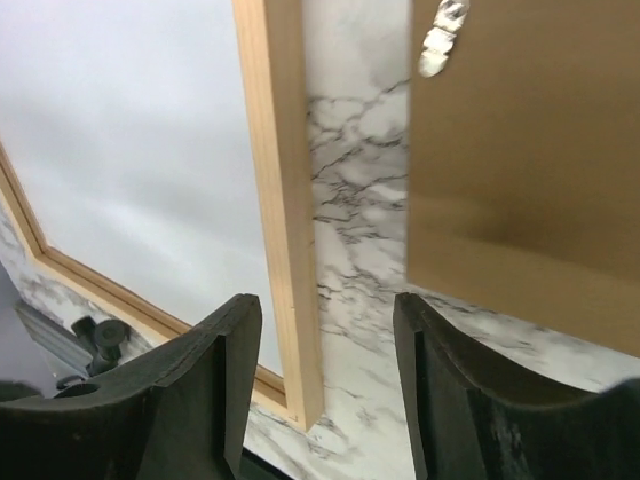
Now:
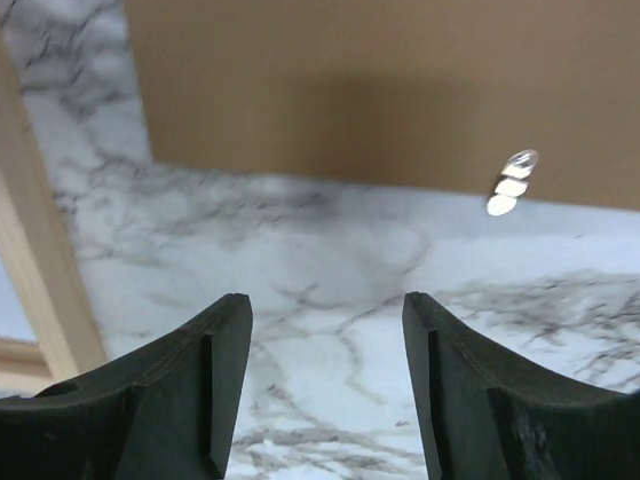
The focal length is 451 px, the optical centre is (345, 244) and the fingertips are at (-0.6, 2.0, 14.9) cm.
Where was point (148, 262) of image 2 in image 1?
[372, 348]
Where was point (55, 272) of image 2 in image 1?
[306, 338]
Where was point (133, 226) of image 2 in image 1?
[367, 320]
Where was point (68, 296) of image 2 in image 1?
[310, 354]
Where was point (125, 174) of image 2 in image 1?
[370, 286]
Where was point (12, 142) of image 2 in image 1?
[301, 248]
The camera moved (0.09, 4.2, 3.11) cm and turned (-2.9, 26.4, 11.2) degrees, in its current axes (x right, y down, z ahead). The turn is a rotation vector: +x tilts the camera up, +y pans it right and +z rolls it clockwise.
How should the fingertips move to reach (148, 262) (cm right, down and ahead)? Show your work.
Match in image 1: (372, 348)
Lens distortion: small
Without the rotation = (372, 348) rotated by (2.9, -26.4, -11.2) degrees = (176, 344)
Parallax in y = 344 − 262 = 82 px
Pixels from centre = 344 − 244 = 100 px
Depth = (focal length × move down − pixels from centre × move ahead) ÷ parallax = (451 × 4.2 − 100 × 3.11) ÷ 82 = (1894.2 − 311) ÷ 82 = 1583.2 ÷ 82 = 19.3 cm
Right of the camera = (x − centre x) × depth ÷ focal length = (148 − 345) × 19.3 ÷ 451 = -8.4 cm
Down from the camera = (y − centre y) × depth ÷ focal length = (262 − 244) × 19.3 ÷ 451 = 0.8 cm
Offset = (right, down, depth) − fingertips = (-8.4, 0.8, 19.3) − (-0.6, 2.0, 14.9) = (-7.8, -1.2, 4.4) cm
Between the fingers? no
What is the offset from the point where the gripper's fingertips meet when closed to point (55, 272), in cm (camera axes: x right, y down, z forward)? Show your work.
Match in image 1: (306, 338)
Lens distortion: small
Without the rotation = (306, 338) rotated by (2.9, -26.4, -11.2) degrees = (95, 356)
Parallax in y = 356 − 272 = 84 px
Pixels from centre = 356 − 244 = 112 px
Depth = (focal length × move down − pixels from centre × move ahead) ÷ parallax = (451 × 4.2 − 112 × 3.11) ÷ 84 = (1894.2 − 348.32) ÷ 84 = 1545.88 ÷ 84 = 18.4 cm
Right of the camera = (x − centre x) × depth ÷ focal length = (55 − 345) × 18.4 ÷ 451 = -11.8 cm
Down from the camera = (y − centre y) × depth ÷ focal length = (272 − 244) × 18.4 ÷ 451 = 1.1 cm
Offset = (right, down, depth) − fingertips = (-11.8, 1.1, 18.4) − (-0.6, 2.0, 14.9) = (-11.2, -0.9, 3.5) cm
Between the fingers? no
